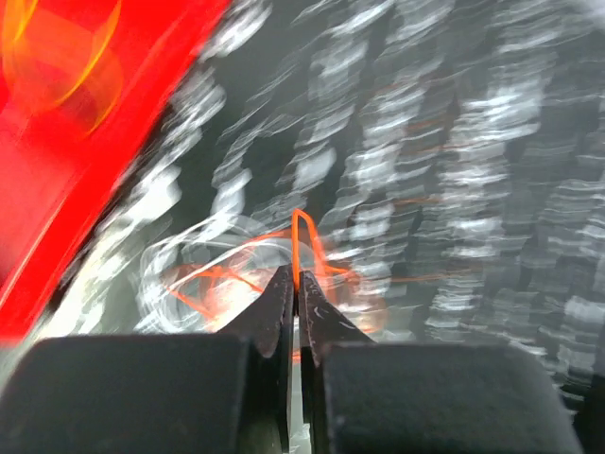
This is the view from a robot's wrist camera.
Query: Along the viewing direction, how far away is the spot at pixel (x=214, y=75)? Use mm. Leave out the unit.
Result: 277
Query: camera to the spot at pixel (x=557, y=186) distance pls
Use mm. Leave out the unit.
Result: 387
Query: Give the depth of the spot at pixel (x=252, y=46) relative to the camera. Use mm. Leave out the unit.
Result: 286
